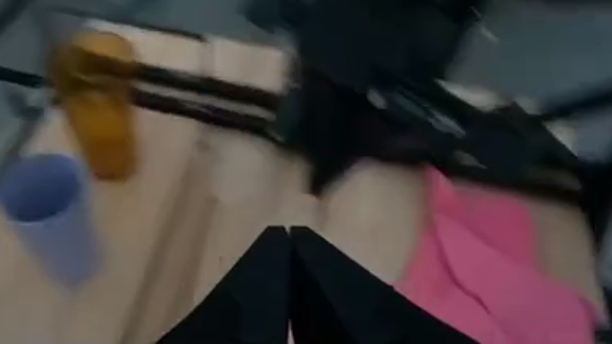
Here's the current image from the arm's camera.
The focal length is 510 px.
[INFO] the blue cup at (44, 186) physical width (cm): 6
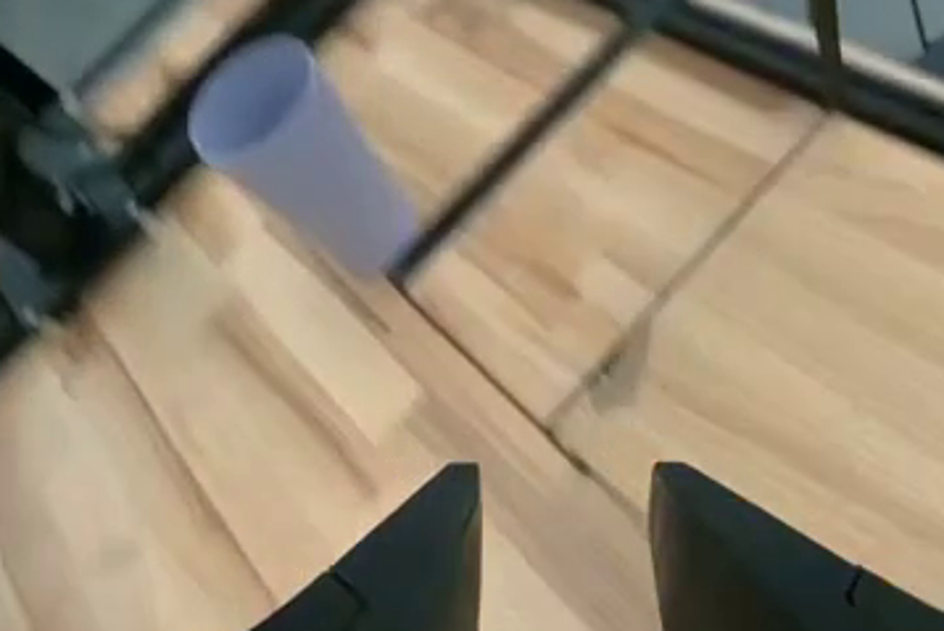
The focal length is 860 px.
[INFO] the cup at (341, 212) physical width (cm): 6
